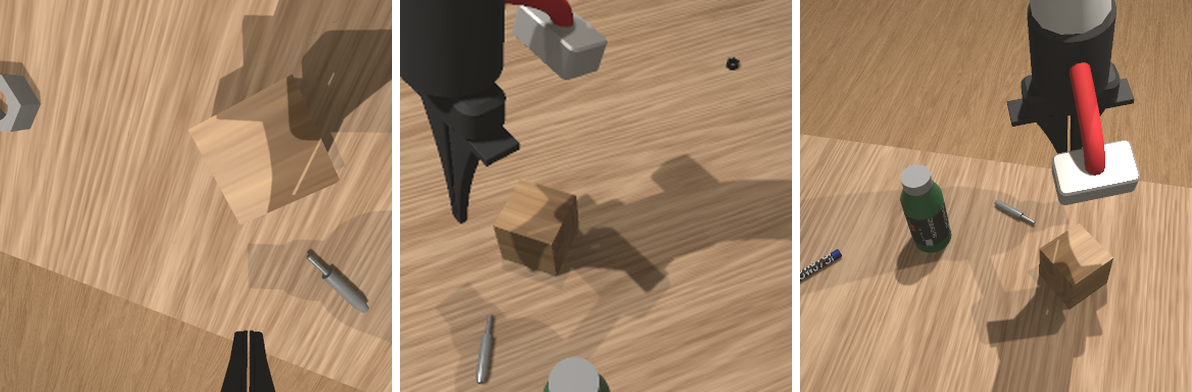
* **lens-to-point at 118,188 distance (cm):** 23
* **proximity winner the point at 184,77 vs the block at 265,151:** block at 265,151
* **the plug at 340,286 camera distance (cm):** 20
